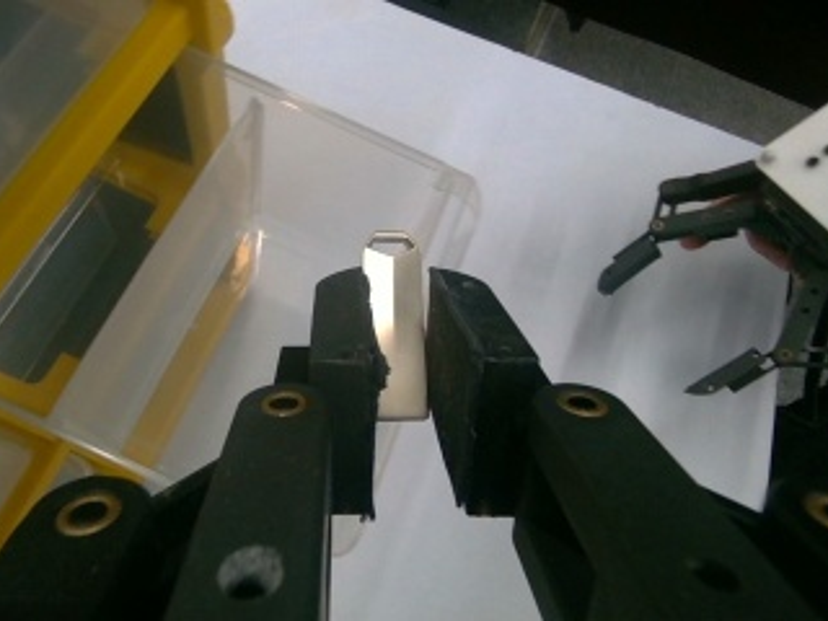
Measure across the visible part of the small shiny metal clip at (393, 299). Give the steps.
Actual size ~ 3.2 cm
Opposite edges: (390, 231), (399, 417)
Apparent size = sqrt((399 - 390)**2 + (417 - 231)**2) = 186 px
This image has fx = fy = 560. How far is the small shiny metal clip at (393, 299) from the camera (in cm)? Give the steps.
Depth = focal length * actual size / apparent size = 560 * 3.2 / 186 = 9.6 cm
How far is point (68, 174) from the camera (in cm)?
14.4
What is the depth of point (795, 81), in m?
1.318
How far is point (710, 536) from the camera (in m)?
0.052
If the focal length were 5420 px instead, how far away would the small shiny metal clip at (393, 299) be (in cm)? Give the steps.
Depth = focal length * actual size / apparent size = 5420 * 3.2 / 186 = 93.2 cm
